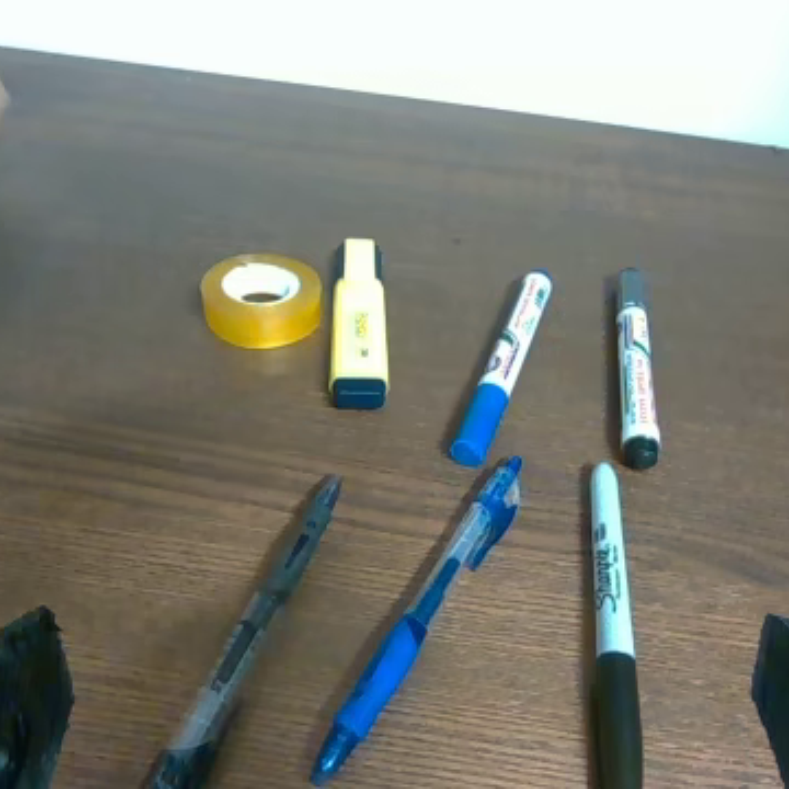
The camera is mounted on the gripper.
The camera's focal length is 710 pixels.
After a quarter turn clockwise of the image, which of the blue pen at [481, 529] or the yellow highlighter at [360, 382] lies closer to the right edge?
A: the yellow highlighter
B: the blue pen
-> A: the yellow highlighter
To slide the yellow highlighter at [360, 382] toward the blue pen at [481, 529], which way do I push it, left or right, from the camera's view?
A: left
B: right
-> B: right
